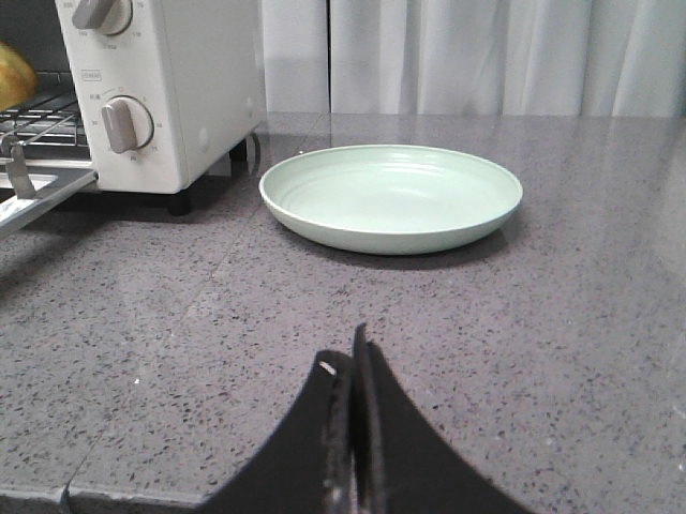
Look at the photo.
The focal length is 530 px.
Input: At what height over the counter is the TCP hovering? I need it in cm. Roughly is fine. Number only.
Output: 8
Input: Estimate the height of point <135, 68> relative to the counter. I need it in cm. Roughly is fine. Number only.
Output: 11
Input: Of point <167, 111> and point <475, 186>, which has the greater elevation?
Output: point <167, 111>
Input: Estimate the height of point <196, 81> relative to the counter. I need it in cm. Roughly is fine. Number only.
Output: 10
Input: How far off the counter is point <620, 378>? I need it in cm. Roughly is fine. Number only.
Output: 0
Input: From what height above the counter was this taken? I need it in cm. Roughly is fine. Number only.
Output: 16
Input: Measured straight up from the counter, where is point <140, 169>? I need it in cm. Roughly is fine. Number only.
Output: 5
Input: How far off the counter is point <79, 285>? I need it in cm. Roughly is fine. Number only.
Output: 0
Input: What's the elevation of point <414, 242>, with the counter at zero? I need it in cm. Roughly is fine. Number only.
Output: 2
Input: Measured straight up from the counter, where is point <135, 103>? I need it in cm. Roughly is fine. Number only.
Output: 9
